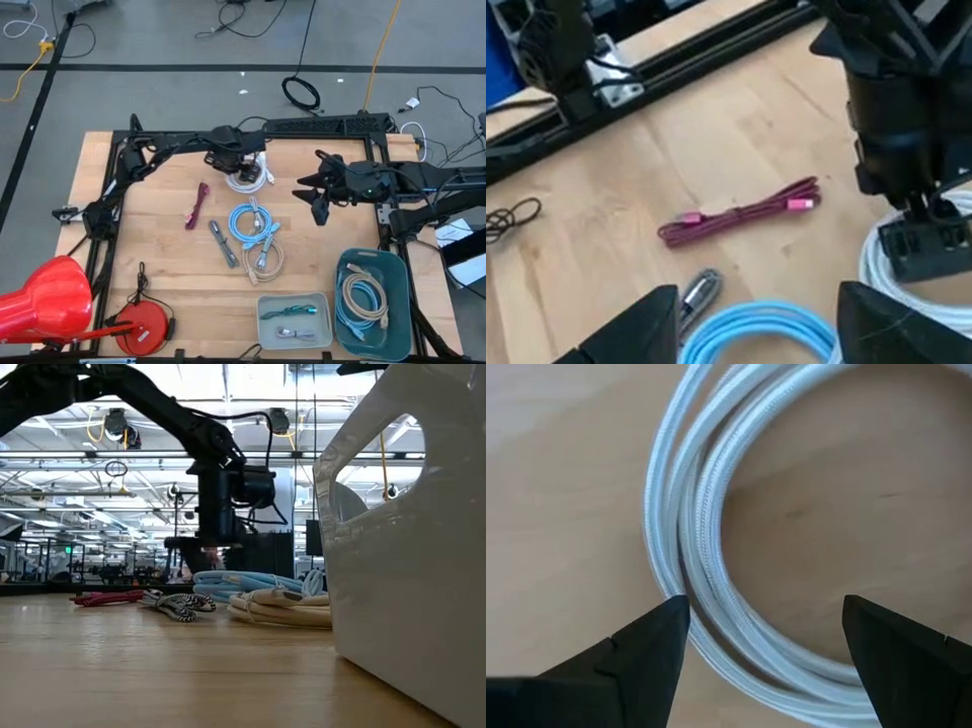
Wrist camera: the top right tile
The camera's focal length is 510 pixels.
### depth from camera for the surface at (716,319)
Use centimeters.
Roughly 41.8 cm.

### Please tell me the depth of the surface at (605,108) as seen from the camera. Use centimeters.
Roughly 68.7 cm.

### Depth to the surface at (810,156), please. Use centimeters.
Roughly 56.6 cm.

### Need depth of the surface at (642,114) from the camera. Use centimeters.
Roughly 69.3 cm.

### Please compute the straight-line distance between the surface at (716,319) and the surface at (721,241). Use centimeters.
Roughly 11.0 cm.

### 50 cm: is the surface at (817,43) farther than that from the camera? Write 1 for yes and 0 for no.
0

